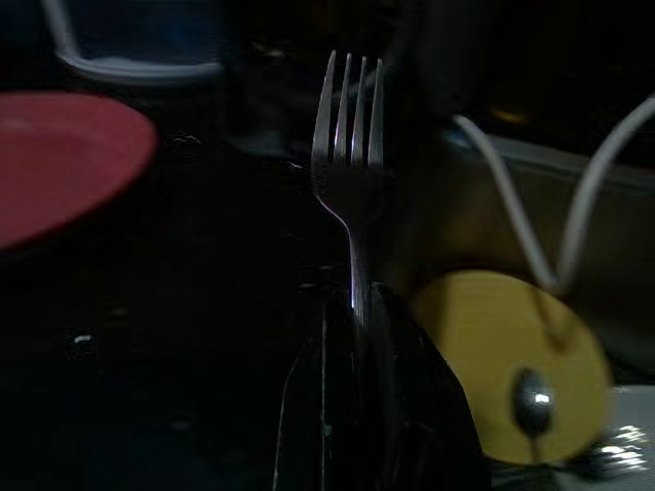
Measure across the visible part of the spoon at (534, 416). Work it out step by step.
Real span ≈ 3.6 cm
Endpoints: (514, 416), (551, 416)
Span in the image = 551 - 514 = 37 px
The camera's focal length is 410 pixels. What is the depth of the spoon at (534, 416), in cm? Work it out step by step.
Distance = focal length * real span / span in the image = 410 * 3.6 / 37 = 39.9 cm
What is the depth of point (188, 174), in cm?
31.2
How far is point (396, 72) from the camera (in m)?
0.320
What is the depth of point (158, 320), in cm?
19.9
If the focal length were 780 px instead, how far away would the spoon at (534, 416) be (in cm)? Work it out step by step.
Distance = focal length * real span / span in the image = 780 * 3.6 / 37 = 75.9 cm
